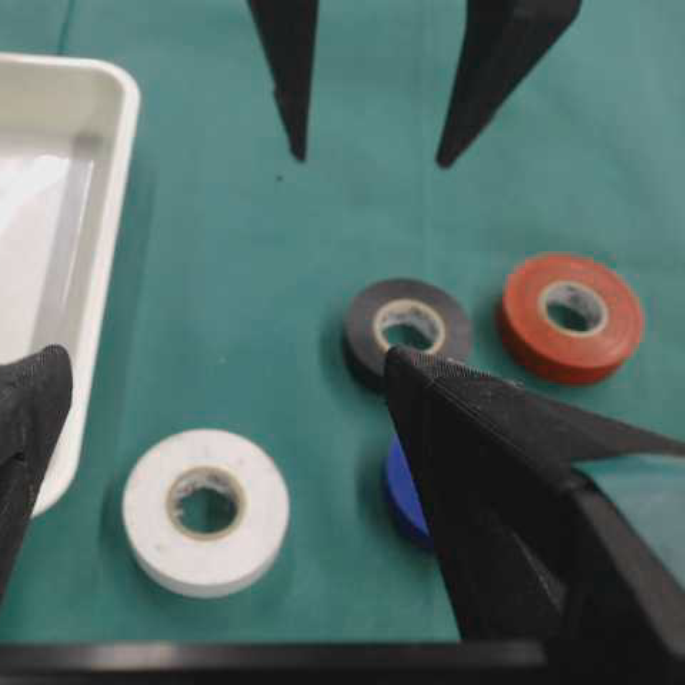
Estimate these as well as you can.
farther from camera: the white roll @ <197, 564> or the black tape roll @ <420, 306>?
the black tape roll
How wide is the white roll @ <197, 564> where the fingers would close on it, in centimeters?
about 7.5 cm
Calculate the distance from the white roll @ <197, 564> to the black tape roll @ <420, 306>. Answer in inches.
about 7.2 in
